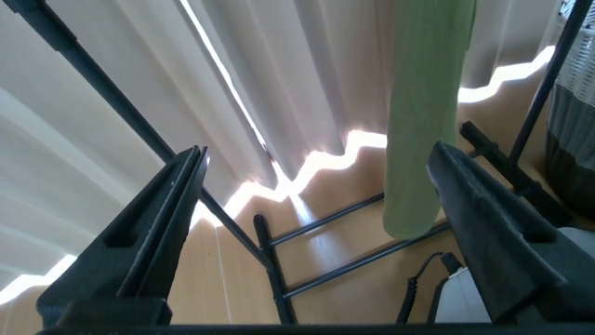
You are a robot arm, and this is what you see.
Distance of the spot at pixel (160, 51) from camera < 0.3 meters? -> No.
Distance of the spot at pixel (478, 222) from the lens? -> 12.4 centimeters.
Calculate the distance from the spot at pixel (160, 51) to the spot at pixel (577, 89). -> 85.4 centimeters.
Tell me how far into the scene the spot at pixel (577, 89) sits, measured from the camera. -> 62.7 centimeters.
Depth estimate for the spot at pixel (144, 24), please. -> 54.1 centimeters.
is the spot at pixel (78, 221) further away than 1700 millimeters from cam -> No.
